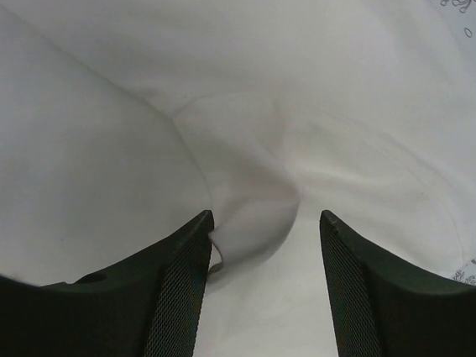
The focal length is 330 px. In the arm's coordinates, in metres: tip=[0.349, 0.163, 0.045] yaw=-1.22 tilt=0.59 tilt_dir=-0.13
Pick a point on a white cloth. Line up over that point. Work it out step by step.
White cloth: pixel (282, 73)
Going straight down, the gripper lands at: (252, 196)
Gap right in the picture ≈ 0.015 m
Gap up in the picture ≈ 0.062 m
Picture right, in the arm's axes = (cos(yaw), sin(yaw)) = (cos(-1.22), sin(-1.22)) = (0.344, -0.939)
Picture up, in the arm's axes = (-sin(yaw), cos(yaw)) = (0.939, 0.344)
Move = gap right × picture right + gap up × picture up = 0.015 × (0.344, -0.939) + 0.062 × (0.939, 0.344) = (0.063, 0.007) m
Goal = tip + move = (0.349, 0.163) + (0.063, 0.007) = (0.412, 0.170) m
Length of the move = √(0.063² + 0.007²) = 0.063 m
Lined up to begin with (within 0.02 m)? 0.063 ≥ 0.02, so no
